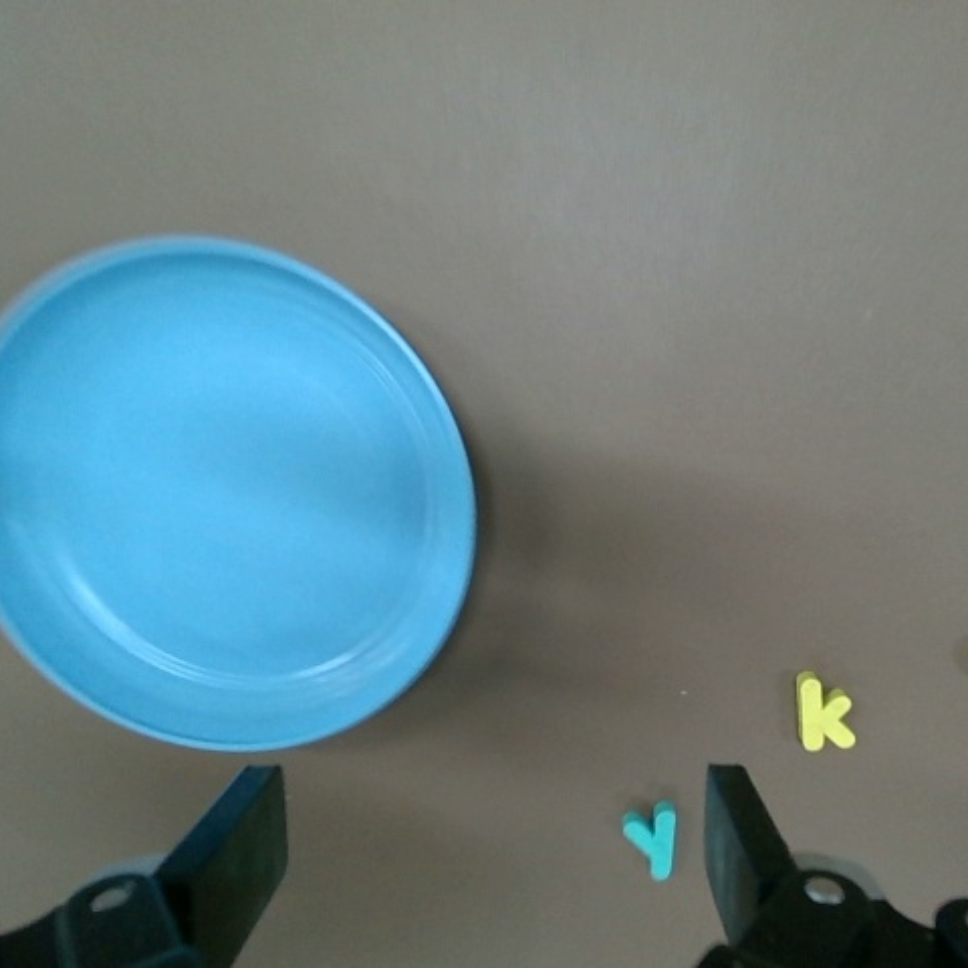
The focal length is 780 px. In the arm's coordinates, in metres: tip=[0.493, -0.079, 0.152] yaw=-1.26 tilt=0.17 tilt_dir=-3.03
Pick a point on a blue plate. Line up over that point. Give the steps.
Blue plate: pixel (218, 495)
Spot straight below the gripper: (532, 547)
Error right in the picture ≈ -0.124 m
Error up in the picture ≈ 0.025 m
Picture right, in the arm's axes = (cos(yaw), sin(yaw)) = (cos(-1.26), sin(-1.26)) = (0.306, -0.952)
Picture up, in the arm's axes = (-sin(yaw), cos(yaw)) = (0.952, 0.306)
Move = error right × picture right + error up × picture up = -0.124 × (0.306, -0.952) + 0.025 × (0.952, 0.306) = (-0.014, 0.126) m
Goal = tip + move = (0.493, -0.079) + (-0.014, 0.126) = (0.479, 0.047) m
Length of the move = √((-0.014)² + 0.126²) = 0.127 m
Lined up already (within 0.02 m)? 0.127 ≥ 0.02, so no
